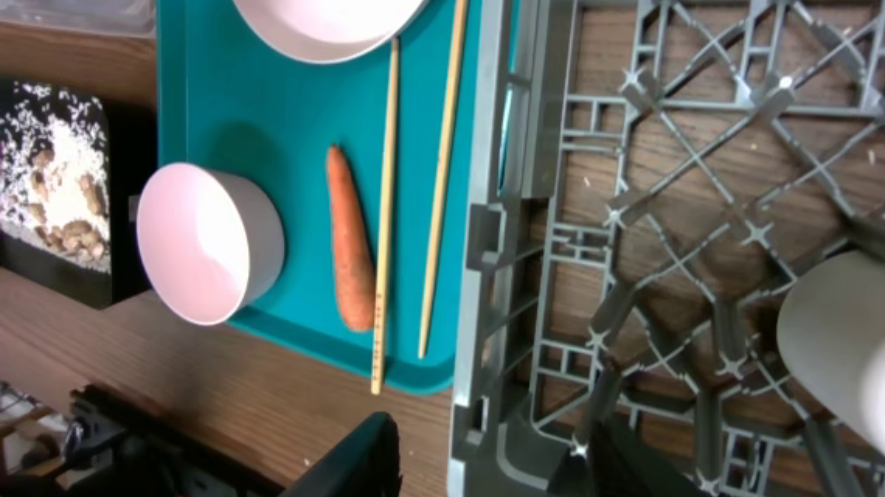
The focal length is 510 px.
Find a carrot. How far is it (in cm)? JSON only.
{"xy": [350, 244], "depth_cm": 34.2}
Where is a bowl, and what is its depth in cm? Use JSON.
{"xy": [211, 244], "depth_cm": 41.1}
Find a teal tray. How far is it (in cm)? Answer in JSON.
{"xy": [256, 109], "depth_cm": 38.0}
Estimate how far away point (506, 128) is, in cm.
23.1
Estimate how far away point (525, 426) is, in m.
0.303
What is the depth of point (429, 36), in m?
0.315
